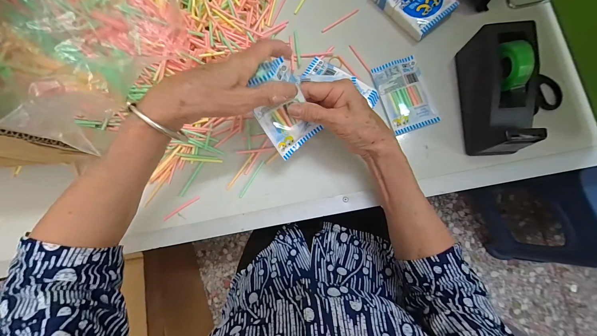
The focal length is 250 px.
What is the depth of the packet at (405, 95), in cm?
36.4
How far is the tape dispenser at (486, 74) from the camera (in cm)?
31.7
